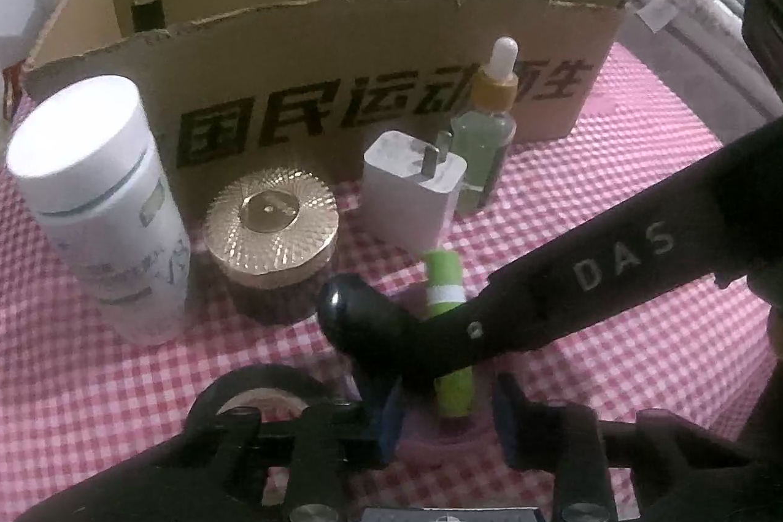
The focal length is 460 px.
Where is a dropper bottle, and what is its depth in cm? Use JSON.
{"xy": [484, 129], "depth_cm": 20.5}
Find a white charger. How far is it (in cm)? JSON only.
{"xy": [412, 179], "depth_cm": 18.9}
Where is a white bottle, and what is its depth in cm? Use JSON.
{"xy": [85, 165], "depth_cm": 9.5}
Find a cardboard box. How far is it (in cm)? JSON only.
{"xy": [317, 32], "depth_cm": 15.9}
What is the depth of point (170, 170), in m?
0.172
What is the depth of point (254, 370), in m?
0.161
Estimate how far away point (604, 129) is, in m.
0.324
